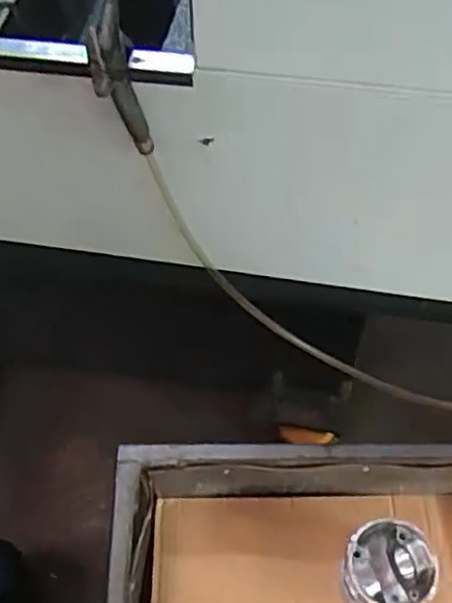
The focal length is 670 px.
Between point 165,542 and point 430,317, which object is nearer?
point 165,542

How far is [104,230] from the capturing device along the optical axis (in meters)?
0.840

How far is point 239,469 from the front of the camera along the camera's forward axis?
70.3 centimetres

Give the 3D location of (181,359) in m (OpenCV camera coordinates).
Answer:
(-0.093, 0.126, 1.412)

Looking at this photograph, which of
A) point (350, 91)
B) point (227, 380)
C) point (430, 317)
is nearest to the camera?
point (350, 91)

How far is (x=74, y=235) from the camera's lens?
0.861 metres

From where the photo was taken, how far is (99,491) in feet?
4.646

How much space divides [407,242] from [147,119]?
305mm

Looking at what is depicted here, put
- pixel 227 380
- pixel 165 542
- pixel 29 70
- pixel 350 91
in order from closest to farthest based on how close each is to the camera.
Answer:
pixel 350 91 → pixel 29 70 → pixel 165 542 → pixel 227 380

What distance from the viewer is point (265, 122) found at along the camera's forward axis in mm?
663

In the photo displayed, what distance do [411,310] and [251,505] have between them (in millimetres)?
334

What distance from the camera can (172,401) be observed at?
62.01 inches

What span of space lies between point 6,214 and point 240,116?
348 mm

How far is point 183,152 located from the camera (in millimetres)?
720

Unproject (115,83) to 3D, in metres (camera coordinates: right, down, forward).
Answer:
(-0.097, -0.190, 0.621)

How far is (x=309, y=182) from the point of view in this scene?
2.336ft

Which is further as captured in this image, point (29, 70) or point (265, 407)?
point (265, 407)

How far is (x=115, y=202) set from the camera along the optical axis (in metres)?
0.794

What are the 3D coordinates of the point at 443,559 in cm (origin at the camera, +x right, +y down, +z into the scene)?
(24.3, 28.9, 71.1)

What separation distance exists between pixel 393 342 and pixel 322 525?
29.7 centimetres

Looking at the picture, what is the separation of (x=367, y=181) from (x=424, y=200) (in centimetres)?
6.2

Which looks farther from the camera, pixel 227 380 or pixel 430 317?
pixel 227 380

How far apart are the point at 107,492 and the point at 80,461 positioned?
9.5cm
